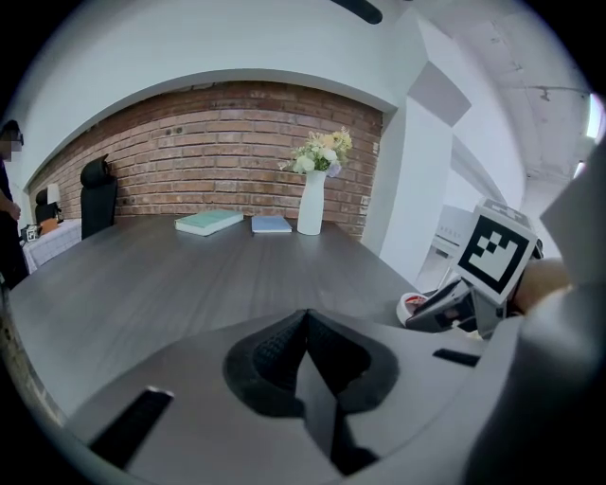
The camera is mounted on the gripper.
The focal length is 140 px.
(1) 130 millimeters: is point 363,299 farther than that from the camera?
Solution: Yes.
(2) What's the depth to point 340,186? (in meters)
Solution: 0.713 meters.
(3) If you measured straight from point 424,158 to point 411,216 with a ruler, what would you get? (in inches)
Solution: 12.0 inches.
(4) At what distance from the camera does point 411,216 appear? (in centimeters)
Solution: 63.1 centimeters.
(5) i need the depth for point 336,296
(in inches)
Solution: 9.5 inches.
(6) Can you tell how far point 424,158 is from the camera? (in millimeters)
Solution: 522 millimeters.
